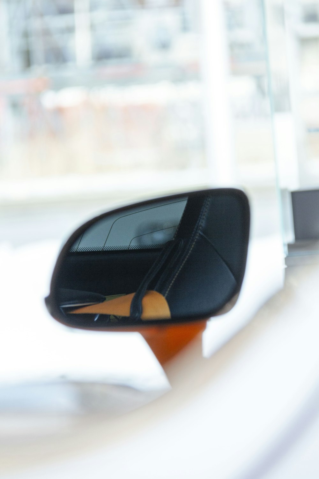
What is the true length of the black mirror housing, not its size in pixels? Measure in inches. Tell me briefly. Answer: Probably 8.3 inches.
